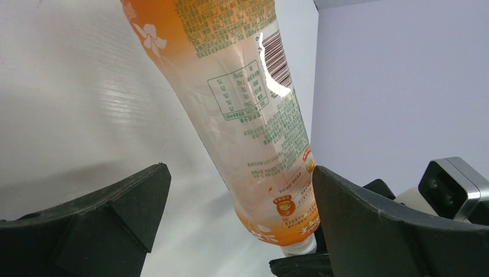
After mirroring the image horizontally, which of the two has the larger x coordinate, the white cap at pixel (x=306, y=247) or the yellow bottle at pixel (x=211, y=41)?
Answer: the yellow bottle
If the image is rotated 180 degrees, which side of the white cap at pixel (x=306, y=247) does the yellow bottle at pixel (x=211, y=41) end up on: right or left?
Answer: right
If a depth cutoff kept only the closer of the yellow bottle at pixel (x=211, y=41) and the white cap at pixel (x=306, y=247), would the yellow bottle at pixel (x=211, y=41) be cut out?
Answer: no
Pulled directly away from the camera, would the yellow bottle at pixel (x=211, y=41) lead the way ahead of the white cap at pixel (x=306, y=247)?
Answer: no
